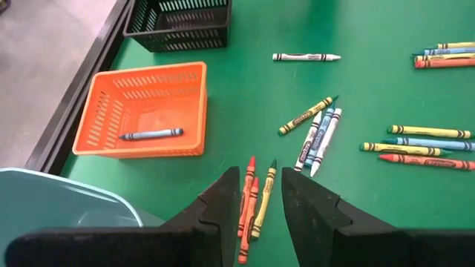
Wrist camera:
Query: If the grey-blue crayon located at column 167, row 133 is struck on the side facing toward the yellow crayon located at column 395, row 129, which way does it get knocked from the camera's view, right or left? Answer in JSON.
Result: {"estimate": "left"}
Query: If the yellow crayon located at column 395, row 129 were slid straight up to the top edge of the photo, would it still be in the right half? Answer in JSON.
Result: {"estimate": "yes"}
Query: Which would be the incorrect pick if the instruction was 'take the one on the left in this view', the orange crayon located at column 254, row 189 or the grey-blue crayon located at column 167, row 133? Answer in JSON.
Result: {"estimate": "the orange crayon"}
